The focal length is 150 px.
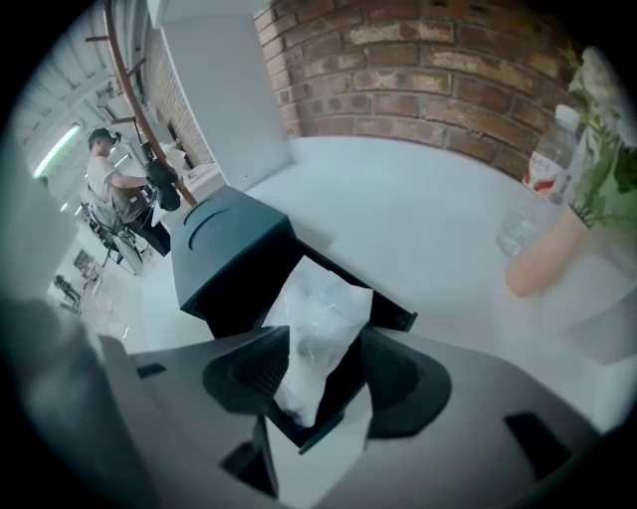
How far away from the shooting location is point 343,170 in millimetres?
359

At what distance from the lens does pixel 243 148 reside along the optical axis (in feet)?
1.095

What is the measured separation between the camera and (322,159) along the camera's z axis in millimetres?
392

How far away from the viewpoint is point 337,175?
0.357 metres

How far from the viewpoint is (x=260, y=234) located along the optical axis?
0.156 m

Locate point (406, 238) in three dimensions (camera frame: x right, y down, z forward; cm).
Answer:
(12.6, -2.3, 20.8)

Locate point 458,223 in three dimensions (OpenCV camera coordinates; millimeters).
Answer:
(224, -50, 197)

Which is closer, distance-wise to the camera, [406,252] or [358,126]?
[406,252]

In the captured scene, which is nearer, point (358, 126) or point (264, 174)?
point (358, 126)

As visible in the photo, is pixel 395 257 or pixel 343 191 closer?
pixel 395 257

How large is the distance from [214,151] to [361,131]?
38.6cm

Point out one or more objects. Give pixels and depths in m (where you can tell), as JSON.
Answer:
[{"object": "paper", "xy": [318, 333]}, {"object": "tray", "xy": [393, 318], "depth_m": 0.118}]

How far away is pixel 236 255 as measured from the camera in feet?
0.467

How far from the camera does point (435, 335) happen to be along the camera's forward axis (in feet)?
0.422

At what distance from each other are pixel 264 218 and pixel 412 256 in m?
0.201

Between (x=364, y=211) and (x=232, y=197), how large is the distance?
23.7 centimetres

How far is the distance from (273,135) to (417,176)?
0.417 metres

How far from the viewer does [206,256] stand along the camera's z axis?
0.149 metres
